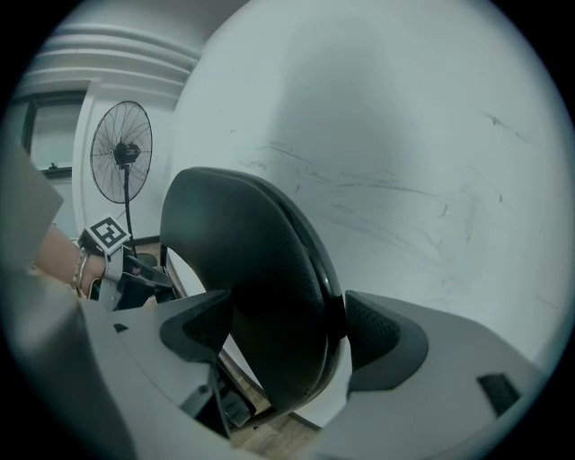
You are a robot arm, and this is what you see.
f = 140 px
Guess how far point x=199, y=117 is from the lens. In mm, please. Answer in JSON.
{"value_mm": 417}

Which one is deeper in the image, point x=305, y=162 or point x=366, y=152? Answer in JSON.
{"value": "point x=305, y=162"}

What's the depth to point x=213, y=110, in mm? Answer in JSON.
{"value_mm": 342}

Quick one: depth of point x=396, y=210, in mm? Answer in JSON.
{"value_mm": 127}

Given point x=401, y=251 and point x=261, y=146, return the one farther from the camera. Answer in JSON.
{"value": "point x=261, y=146"}

